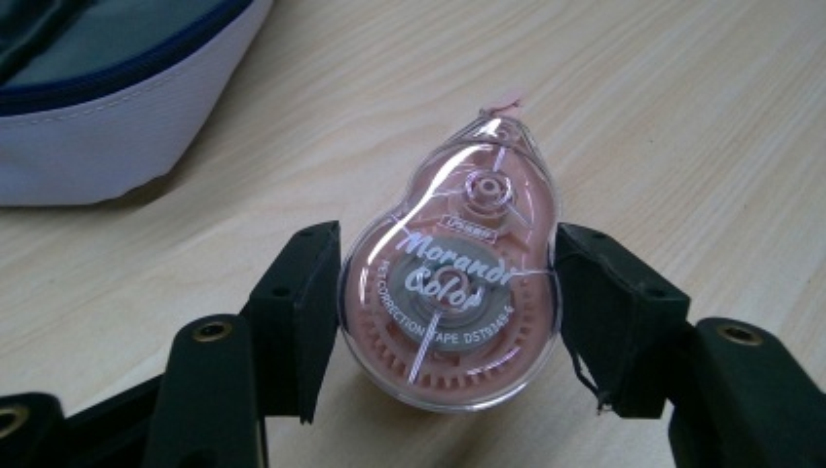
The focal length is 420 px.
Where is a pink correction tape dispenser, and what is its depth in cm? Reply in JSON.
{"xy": [449, 299], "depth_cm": 8.6}
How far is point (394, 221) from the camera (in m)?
0.095
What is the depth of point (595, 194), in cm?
15.8
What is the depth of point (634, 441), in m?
0.110
